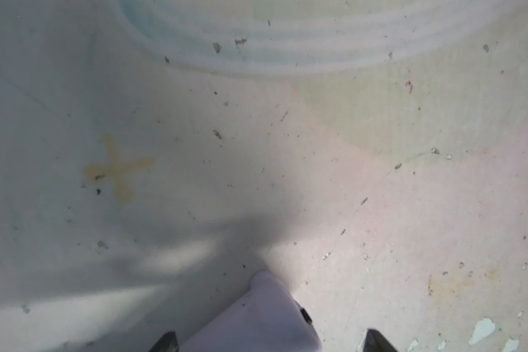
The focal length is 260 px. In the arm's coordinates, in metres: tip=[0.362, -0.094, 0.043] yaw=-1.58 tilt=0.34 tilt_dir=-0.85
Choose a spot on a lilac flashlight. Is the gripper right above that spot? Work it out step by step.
Lilac flashlight: at (249, 344)
Spot straight below the gripper: (270, 334)
Gap right in the image ≈ -0.007 m
Gap up in the image ≈ -0.002 m
Image right, in the arm's axes = (cos(yaw), sin(yaw)) = (cos(-1.58), sin(-1.58)) = (-0.009, -1.000)
Image up, in the arm's axes = (-sin(yaw), cos(yaw)) = (1.000, -0.009)
Move = gap right · image right + gap up · image up = -0.007 · (-0.009, -1.000) + (-0.002) · (1.000, -0.009) = (-0.002, 0.007) m
Target = tip + move = (0.362, -0.094) + (-0.002, 0.007) = (0.360, -0.087) m
Distance to move = √((-0.002)² + 0.007²) = 0.007 m
Lined up (within 0.02 m)? 0.007 < 0.02, so yes
